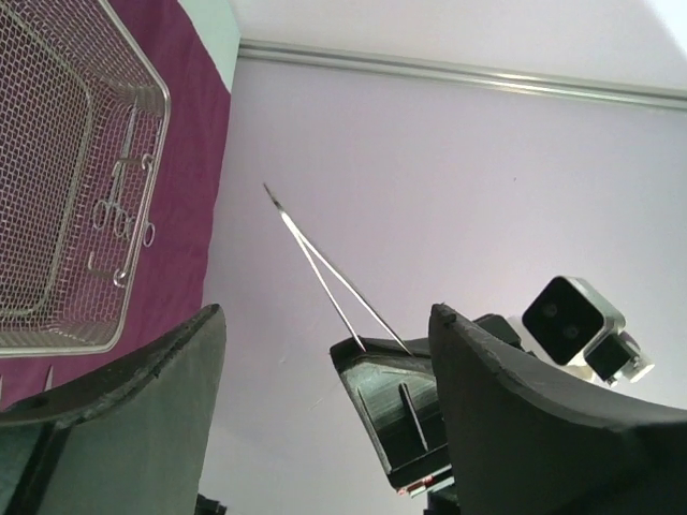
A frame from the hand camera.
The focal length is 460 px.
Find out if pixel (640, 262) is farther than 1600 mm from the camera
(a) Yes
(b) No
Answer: (b)
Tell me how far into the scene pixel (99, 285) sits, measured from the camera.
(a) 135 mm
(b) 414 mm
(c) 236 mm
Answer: (b)
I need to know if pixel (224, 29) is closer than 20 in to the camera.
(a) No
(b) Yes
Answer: (a)
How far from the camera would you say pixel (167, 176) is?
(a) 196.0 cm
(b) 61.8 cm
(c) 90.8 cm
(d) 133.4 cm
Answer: (b)
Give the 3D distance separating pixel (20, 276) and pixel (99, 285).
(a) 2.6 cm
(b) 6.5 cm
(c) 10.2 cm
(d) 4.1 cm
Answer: (b)
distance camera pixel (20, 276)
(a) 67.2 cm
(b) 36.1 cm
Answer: (b)
